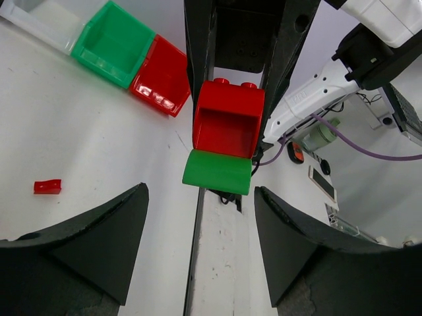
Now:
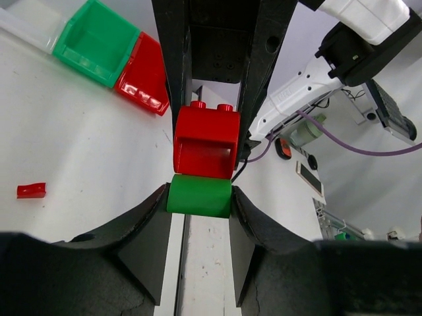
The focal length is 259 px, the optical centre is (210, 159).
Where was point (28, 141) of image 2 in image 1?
[45, 138]
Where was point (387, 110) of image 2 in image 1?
[404, 115]
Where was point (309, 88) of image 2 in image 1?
[325, 91]
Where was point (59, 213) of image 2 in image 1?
[73, 210]
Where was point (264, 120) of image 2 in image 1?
[278, 122]
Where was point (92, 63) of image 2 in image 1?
[108, 64]
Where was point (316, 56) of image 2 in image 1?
[333, 59]
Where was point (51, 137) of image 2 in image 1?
[67, 135]
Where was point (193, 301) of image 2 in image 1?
[203, 302]
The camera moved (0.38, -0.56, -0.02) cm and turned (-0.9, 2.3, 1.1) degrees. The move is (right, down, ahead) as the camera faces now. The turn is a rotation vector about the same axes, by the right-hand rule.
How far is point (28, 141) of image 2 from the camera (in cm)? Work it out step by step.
In image 1: (45, 138)
Lens distortion: small
Corrected for the turn = (45, 138) rotated by (0.9, -2.3, -1.1) degrees = (29, 137)
Shift in y = 137 − 141 = -4 px, too small to triangulate
Depth by eye ≈ 39.8 cm
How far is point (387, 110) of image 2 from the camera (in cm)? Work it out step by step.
In image 1: (404, 115)
Lens distortion: small
Corrected for the turn = (404, 115) rotated by (0.9, -2.3, -1.1) degrees = (388, 109)
Shift in x = 388 − 387 = 1 px, too small to triangulate
Depth by eye ≈ 63.3 cm
